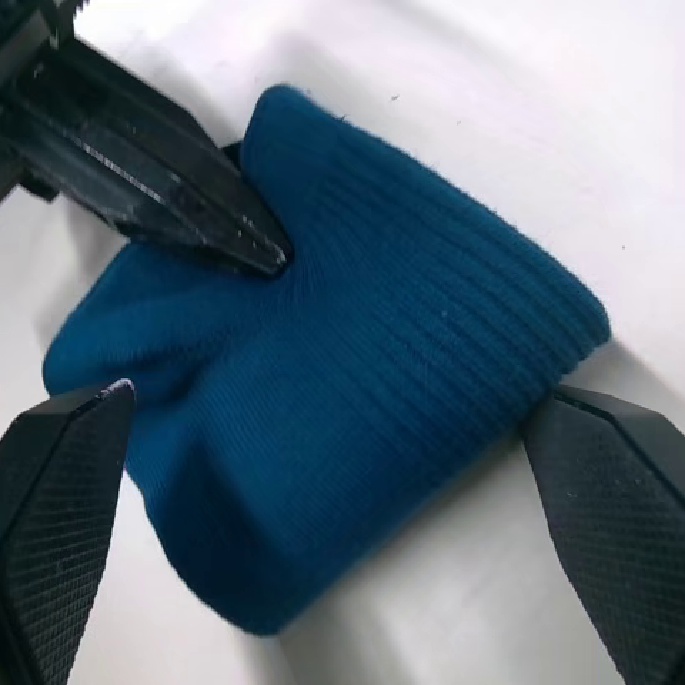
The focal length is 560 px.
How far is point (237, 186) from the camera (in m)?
0.12
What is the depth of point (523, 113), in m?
0.14
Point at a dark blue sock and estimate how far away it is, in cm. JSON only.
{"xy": [313, 400], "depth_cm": 10.4}
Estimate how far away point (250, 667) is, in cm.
11.3
